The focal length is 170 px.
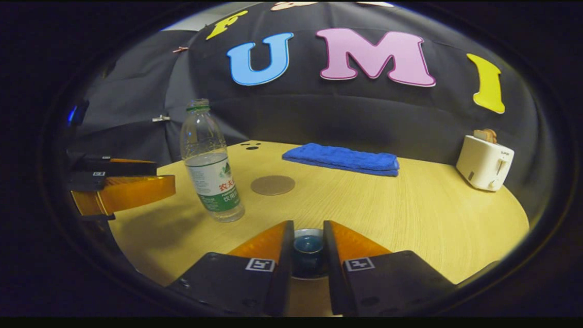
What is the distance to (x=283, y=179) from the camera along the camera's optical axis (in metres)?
0.413

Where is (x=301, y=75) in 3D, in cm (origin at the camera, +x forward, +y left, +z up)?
(52.7, -2.7, 36.9)

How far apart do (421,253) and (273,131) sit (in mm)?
717

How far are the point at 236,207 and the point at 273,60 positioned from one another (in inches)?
24.01

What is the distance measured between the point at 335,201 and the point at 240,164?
1.150 feet

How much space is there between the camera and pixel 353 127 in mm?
556

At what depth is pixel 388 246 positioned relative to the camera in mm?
178

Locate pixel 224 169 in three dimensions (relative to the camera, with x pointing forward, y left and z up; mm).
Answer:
(231, 100, -9)

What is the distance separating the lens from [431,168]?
0.413 m

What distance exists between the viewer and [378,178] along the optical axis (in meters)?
0.386

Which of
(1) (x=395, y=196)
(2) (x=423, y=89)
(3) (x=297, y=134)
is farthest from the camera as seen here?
(3) (x=297, y=134)

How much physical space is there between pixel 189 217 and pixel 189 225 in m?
0.025

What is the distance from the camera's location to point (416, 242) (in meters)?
0.168

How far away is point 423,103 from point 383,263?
57.4cm

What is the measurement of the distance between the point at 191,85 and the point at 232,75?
35.2cm

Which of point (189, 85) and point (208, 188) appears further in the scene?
point (189, 85)

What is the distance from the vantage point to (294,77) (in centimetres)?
54.1

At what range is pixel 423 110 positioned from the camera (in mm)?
388

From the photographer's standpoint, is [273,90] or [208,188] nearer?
[208,188]

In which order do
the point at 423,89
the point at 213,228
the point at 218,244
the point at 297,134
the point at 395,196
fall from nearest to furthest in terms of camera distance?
the point at 218,244, the point at 213,228, the point at 395,196, the point at 423,89, the point at 297,134

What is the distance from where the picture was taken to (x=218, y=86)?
0.711m

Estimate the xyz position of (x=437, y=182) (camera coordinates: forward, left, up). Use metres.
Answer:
(0.326, -0.410, -0.059)
